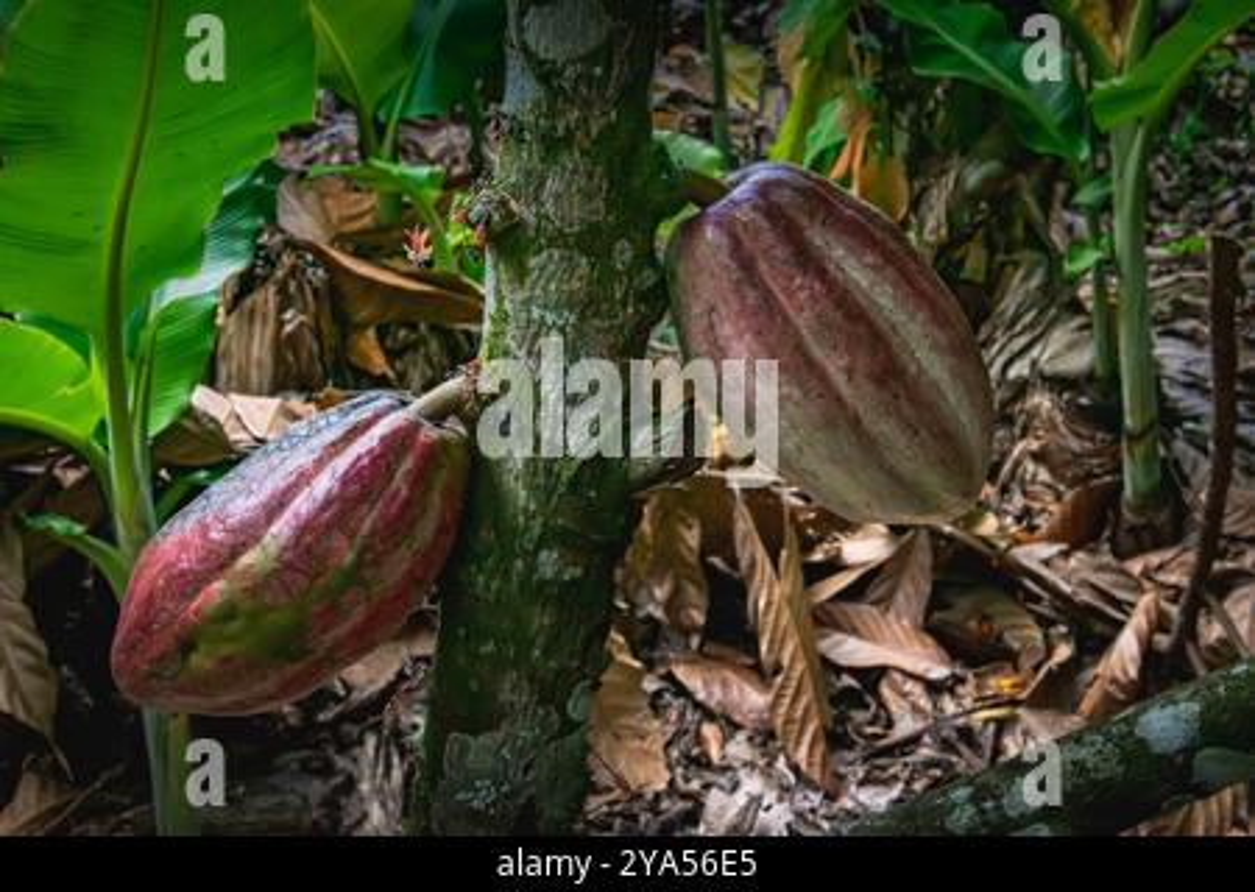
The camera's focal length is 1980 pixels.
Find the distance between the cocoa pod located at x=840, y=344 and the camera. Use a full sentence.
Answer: The camera is separated from the cocoa pod located at x=840, y=344 by 3.0 feet.
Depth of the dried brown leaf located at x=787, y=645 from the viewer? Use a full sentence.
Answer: The dried brown leaf located at x=787, y=645 lies at roughly 4.6 feet from the camera.
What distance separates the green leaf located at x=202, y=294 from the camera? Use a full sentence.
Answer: Measured from the camera, the green leaf located at x=202, y=294 is 4.2 feet away.
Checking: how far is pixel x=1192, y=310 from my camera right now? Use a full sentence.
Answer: Along the camera's viewing axis, pixel x=1192, y=310 is 5.8 feet out.
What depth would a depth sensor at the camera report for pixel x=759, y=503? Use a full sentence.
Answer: The camera is separated from pixel x=759, y=503 by 5.0 feet.
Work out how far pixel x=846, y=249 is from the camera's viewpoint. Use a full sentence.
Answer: The distance from the camera to pixel x=846, y=249 is 3.1 feet.
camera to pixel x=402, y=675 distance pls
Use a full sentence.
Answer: From the viewpoint of this photo, pixel x=402, y=675 is 4.6 feet away.
